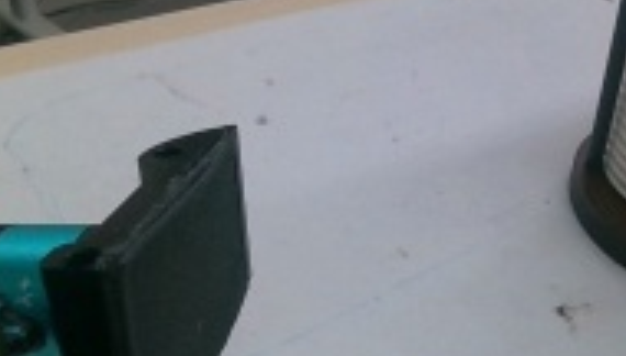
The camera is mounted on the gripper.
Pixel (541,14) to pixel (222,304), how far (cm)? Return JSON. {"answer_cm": 36.3}
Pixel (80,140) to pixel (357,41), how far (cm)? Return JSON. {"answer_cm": 14.9}
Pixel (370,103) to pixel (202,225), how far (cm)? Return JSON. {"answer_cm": 24.4}
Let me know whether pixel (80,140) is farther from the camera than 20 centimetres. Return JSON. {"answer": true}
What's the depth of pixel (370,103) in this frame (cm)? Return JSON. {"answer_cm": 32.8}
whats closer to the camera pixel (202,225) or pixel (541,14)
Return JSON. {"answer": "pixel (202,225)"}
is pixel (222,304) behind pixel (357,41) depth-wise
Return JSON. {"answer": false}
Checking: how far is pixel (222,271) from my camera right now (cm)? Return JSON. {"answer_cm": 9.7}
